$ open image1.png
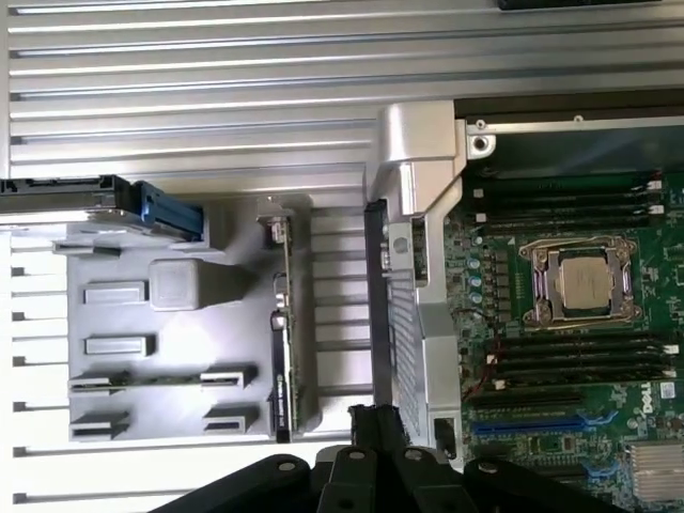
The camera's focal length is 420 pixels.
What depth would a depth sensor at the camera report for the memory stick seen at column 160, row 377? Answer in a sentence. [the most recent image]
The distance from the camera to the memory stick seen at column 160, row 377 comes out to 366mm.
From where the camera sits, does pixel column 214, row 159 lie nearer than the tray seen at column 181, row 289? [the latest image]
no
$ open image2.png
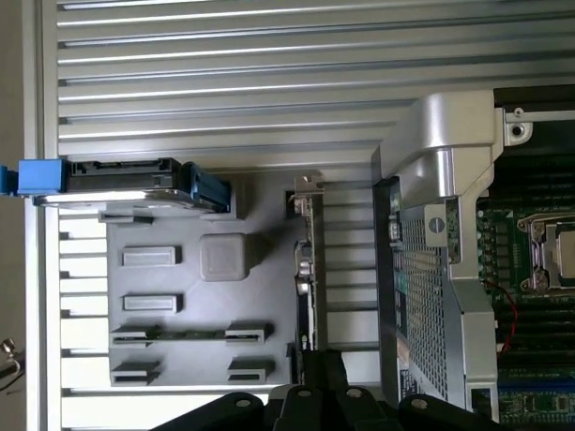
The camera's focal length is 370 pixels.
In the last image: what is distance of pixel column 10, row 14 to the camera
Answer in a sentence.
The z-distance from the camera to pixel column 10, row 14 is 406mm.
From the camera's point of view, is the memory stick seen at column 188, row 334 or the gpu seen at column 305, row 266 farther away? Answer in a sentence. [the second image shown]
Of the gpu seen at column 305, row 266 and the memory stick seen at column 188, row 334, the one sitting further away is the memory stick.
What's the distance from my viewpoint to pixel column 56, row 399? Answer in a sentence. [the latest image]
The depth of pixel column 56, row 399 is 371mm.
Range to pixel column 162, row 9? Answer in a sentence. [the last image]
Looking through the camera, pixel column 162, row 9 is about 390mm away.
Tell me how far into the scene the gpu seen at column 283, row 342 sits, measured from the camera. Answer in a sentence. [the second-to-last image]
The distance between the lens and the gpu seen at column 283, row 342 is 294mm.
